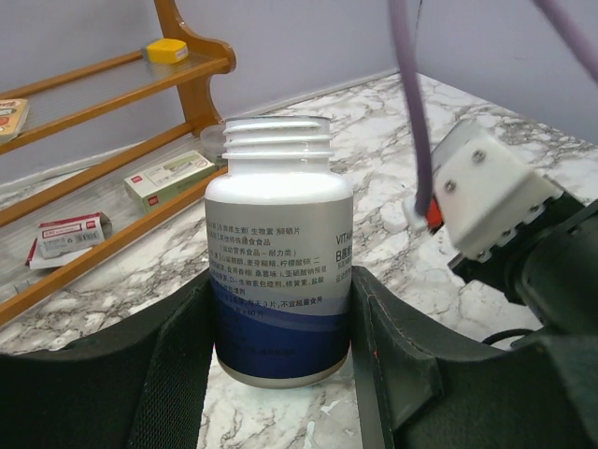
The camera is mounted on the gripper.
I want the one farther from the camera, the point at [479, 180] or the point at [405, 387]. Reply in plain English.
The farther one is the point at [479, 180].
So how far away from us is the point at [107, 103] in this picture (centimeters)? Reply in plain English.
Maybe 40 cm.
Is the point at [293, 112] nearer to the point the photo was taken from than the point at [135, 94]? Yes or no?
No.
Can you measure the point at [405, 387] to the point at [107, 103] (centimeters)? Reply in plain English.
~44 cm
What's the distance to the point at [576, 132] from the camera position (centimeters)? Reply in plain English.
Approximately 66 cm.
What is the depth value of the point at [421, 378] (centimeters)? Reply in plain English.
Estimated at 6 cm.
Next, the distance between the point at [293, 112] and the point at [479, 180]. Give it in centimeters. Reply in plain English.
That's roughly 58 cm.
